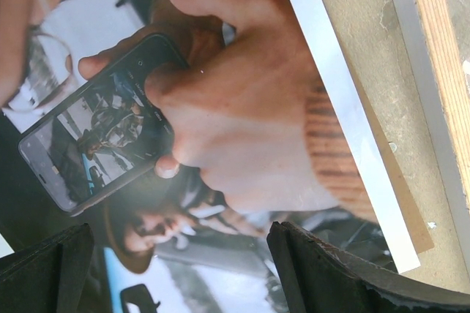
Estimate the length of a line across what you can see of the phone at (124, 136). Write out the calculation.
Physical span ≈ 7.0 cm
Endpoints: (84, 84), (149, 169)
Span in pixels = √((149 − 84)² + (169 − 84)²) = 107 px
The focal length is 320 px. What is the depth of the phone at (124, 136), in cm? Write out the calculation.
Distance = focal length × physical span ÷ span in pixels = 320 × 7.0 ÷ 107 = 20.9 cm
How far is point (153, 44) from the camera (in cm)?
19.5
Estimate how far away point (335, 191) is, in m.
0.22
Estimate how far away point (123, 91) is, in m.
0.21
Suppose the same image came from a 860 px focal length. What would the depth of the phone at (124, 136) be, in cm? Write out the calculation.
Distance = focal length × physical span ÷ span in pixels = 860 × 7.0 ÷ 107 = 56.3 cm
